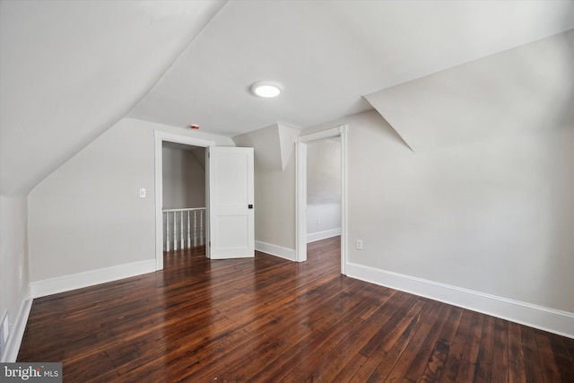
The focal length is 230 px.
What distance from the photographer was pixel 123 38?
2.85ft

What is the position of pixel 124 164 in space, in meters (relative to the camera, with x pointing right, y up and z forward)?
(-2.29, 0.38, 3.21)

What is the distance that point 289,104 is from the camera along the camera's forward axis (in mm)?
2727

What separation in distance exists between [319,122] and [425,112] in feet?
4.94

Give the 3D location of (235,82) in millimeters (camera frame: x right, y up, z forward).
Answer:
(-485, 1021, 2146)

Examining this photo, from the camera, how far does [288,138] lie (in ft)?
12.3

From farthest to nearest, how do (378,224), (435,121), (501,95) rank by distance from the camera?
(378,224), (435,121), (501,95)

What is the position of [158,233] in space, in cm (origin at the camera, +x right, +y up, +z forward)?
(-196, -64, 346)

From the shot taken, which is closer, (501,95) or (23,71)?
(23,71)

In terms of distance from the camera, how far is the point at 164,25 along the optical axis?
3.43 ft

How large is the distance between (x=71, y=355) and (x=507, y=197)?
3.85m

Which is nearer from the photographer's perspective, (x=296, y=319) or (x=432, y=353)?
(x=432, y=353)

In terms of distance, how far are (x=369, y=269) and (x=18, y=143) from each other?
10.8 feet

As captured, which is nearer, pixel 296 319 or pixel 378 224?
pixel 296 319

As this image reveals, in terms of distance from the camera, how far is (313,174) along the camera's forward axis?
5012mm

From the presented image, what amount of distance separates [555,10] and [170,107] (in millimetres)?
3313

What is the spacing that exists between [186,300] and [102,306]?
2.73ft

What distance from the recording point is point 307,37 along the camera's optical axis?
153 centimetres

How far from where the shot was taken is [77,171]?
2.86 metres

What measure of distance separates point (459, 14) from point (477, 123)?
3.91 ft

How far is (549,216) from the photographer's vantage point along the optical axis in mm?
1974

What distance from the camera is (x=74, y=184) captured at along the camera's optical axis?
285 centimetres

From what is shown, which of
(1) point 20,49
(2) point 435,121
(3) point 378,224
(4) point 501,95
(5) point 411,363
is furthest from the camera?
(3) point 378,224
